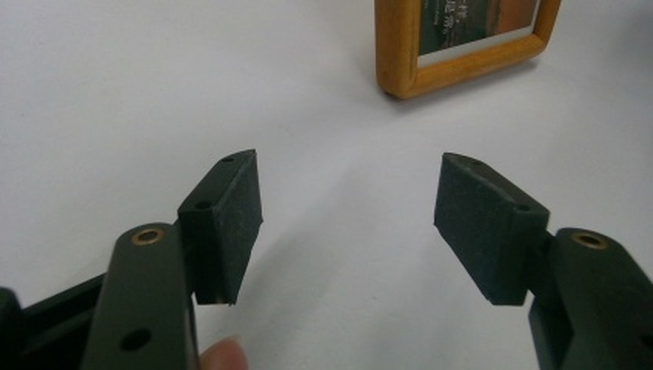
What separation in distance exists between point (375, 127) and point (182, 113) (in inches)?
3.83

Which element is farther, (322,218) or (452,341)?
(322,218)

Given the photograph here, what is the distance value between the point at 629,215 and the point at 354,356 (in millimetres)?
157

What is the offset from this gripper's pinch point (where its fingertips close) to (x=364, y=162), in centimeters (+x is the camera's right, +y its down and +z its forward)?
(1.3, -0.6, 5.5)

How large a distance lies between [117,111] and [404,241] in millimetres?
147

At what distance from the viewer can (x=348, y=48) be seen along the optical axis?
0.682 ft

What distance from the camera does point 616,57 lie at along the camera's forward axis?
24.0cm

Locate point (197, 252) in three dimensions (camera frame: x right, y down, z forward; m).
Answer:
(-0.028, 0.015, 0.074)

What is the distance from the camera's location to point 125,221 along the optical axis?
5.19 inches

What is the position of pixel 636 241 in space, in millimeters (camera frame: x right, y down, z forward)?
(148, 27, 158)

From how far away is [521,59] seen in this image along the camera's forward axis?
0.20 meters

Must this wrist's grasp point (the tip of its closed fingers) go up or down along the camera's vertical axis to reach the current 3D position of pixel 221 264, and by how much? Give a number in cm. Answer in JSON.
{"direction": "down", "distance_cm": 2.2}

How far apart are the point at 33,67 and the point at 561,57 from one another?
320mm

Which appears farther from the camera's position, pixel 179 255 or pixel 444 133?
pixel 444 133

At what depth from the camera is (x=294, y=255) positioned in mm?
133

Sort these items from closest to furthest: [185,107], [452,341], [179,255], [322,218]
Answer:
[179,255] < [452,341] < [322,218] < [185,107]

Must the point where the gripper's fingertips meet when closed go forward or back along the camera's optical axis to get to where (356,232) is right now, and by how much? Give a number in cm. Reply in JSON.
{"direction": "forward", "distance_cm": 3.5}

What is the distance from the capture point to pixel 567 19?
0.26 meters

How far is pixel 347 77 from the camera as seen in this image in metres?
0.19

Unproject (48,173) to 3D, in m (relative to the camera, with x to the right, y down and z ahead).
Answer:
(-0.116, -0.005, 0.138)

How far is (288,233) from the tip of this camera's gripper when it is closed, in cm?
4.4

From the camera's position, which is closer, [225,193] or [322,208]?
[225,193]

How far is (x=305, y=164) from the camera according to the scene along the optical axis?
158 millimetres

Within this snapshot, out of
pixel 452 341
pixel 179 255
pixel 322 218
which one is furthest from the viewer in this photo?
pixel 322 218

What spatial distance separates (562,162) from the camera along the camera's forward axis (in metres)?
0.18

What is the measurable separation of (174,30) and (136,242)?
17.3cm

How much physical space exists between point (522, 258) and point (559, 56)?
223mm
